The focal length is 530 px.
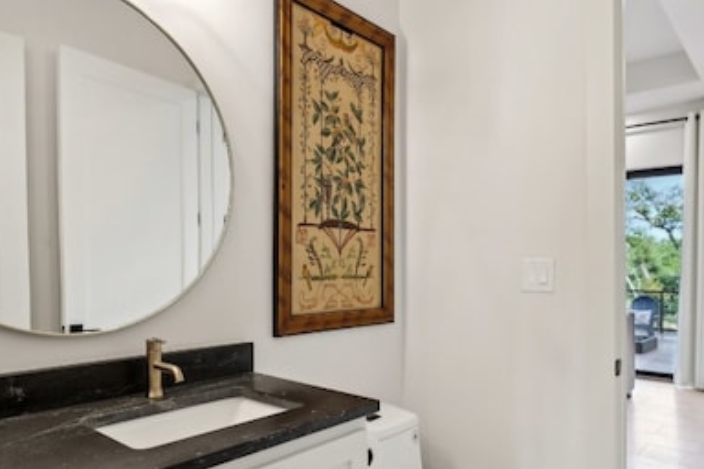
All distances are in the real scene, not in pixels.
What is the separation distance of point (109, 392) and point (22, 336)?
0.82ft

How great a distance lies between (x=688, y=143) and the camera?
5.09 metres

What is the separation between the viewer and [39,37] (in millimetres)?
1319

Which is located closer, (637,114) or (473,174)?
(473,174)

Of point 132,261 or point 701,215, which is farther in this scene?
point 701,215

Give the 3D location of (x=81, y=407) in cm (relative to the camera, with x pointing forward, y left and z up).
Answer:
(128, 66, -43)

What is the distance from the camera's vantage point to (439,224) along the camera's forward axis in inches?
88.2

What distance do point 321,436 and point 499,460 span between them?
1.12 m

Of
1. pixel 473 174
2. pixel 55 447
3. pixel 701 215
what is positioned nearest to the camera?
pixel 55 447

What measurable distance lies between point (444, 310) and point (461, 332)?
12cm

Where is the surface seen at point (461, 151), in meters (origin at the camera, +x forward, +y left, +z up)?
(2.17, -0.45, 0.34)

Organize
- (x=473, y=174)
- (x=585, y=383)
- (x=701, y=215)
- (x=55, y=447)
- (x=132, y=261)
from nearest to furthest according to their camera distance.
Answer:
(x=55, y=447), (x=132, y=261), (x=585, y=383), (x=473, y=174), (x=701, y=215)

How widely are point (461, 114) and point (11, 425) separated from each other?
1813 millimetres

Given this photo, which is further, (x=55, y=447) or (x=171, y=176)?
(x=171, y=176)

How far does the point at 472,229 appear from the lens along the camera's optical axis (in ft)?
6.97

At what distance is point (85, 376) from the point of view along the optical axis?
4.31 ft

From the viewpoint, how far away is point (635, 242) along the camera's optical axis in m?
5.73

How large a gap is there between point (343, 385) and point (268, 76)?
1.18m

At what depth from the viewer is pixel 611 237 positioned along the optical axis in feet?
5.72

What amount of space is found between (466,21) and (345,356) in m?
1.43

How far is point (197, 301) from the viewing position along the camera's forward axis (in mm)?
1594

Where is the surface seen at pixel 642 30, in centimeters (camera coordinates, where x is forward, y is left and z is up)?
(421, -228, 160)

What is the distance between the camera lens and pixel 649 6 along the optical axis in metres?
3.77
